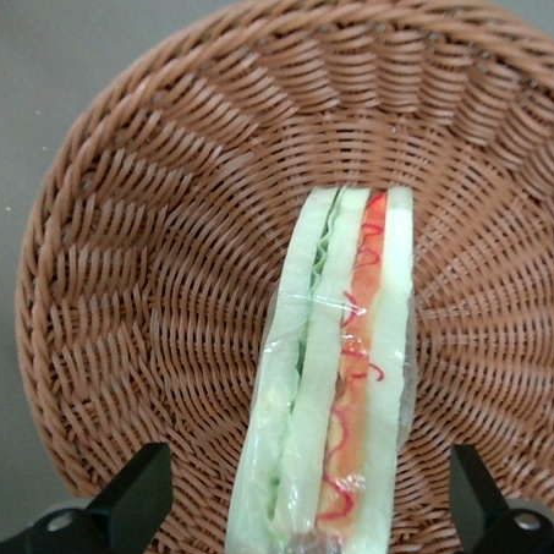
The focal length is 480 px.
From where the picture was taken, the sandwich seen at column 335, row 380 is about 16 cm away.
